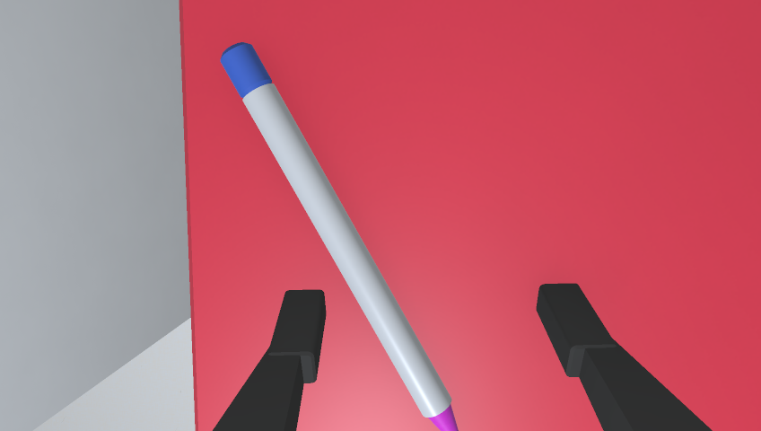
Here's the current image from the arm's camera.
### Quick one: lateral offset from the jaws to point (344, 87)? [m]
left by 0.019 m

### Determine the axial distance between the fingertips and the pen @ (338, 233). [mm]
6 mm

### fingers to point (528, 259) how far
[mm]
24 mm

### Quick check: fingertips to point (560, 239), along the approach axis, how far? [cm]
0.6 cm

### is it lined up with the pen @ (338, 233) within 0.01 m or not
nope

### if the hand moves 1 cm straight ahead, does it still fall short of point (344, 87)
yep

